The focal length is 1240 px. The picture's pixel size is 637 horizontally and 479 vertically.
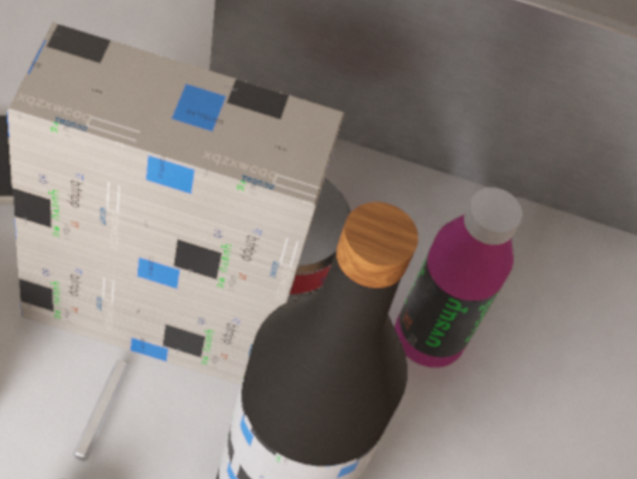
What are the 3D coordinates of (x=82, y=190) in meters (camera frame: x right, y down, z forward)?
(-0.123, -0.025, 0.644)

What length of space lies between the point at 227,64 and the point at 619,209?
0.29 m

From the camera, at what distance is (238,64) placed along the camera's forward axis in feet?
2.77

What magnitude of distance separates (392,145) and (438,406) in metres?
0.20

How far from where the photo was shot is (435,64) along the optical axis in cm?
77.6

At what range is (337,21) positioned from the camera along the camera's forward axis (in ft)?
2.51

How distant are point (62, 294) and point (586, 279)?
0.36 metres

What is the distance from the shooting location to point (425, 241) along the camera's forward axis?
0.86 metres

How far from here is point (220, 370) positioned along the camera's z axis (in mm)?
769

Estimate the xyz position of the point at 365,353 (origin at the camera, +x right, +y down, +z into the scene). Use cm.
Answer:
(2.1, 5.0, 54.3)

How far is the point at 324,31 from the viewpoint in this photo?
780 millimetres

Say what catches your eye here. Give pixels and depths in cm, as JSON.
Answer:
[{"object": "bottle", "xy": [459, 279], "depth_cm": 72.2}, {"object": "laptop", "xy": [489, 68], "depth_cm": 76.4}]

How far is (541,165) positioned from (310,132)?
10.60 inches

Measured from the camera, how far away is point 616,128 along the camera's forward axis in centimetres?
78.1

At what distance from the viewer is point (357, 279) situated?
497 millimetres
